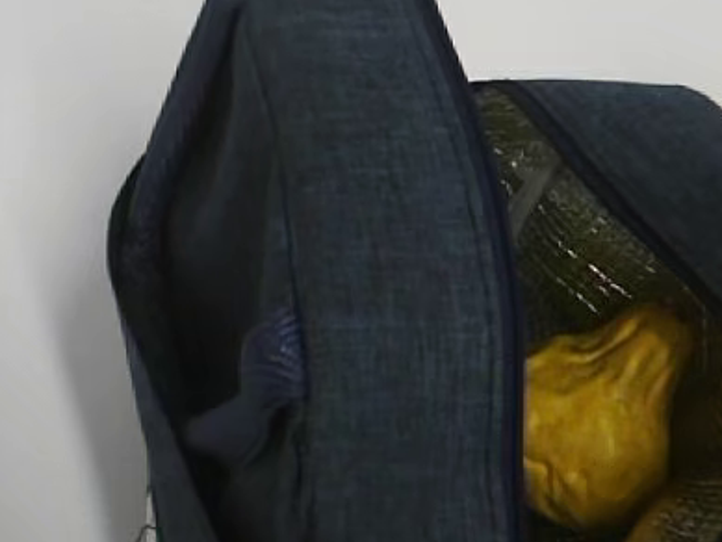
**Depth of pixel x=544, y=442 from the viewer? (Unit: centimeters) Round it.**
About 32cm

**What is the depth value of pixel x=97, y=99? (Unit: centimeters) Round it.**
About 44cm

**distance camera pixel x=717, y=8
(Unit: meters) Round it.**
About 0.55m

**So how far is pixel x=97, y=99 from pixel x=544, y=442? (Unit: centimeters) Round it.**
About 27cm

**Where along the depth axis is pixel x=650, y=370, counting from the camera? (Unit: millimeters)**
About 328mm

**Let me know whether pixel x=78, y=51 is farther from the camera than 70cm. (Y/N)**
N

